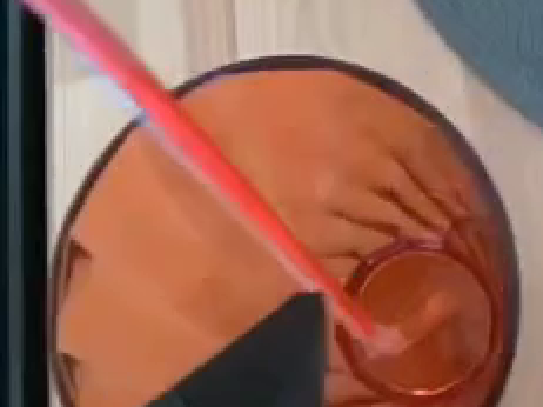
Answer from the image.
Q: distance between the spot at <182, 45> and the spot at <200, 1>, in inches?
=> 1.0
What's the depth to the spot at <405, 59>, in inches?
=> 13.8
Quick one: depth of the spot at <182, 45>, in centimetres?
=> 40.7
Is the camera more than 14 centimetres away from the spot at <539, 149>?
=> yes
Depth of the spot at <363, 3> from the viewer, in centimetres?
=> 36.7
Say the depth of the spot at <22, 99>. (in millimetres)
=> 421
